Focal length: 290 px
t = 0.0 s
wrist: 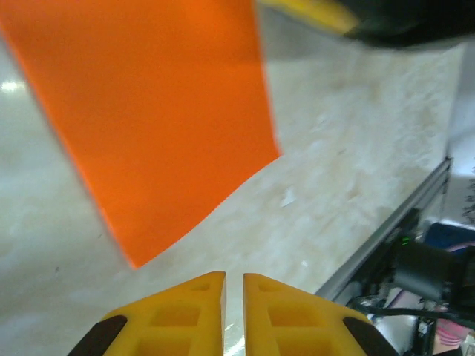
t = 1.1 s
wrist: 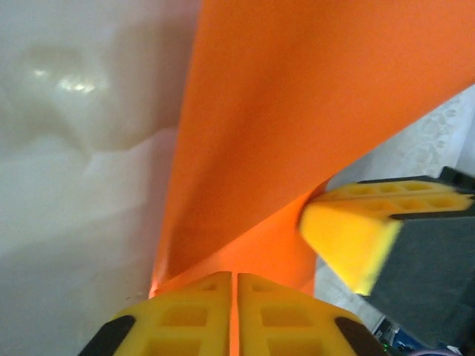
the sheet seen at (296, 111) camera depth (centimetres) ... 9.7
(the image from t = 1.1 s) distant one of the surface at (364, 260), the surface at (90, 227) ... surface at (364, 260)
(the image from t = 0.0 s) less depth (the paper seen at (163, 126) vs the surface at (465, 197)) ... paper seen at (163, 126)
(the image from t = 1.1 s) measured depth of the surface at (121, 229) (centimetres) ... 7.0
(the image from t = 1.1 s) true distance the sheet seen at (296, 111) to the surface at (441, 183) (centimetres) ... 8.9
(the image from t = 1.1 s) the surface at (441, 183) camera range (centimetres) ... 13.5
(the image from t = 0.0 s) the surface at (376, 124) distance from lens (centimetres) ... 26.0
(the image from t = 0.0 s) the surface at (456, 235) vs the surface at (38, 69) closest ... surface at (38, 69)
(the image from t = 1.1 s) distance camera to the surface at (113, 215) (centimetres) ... 6.7
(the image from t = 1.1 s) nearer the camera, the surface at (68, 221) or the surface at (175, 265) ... surface at (68, 221)
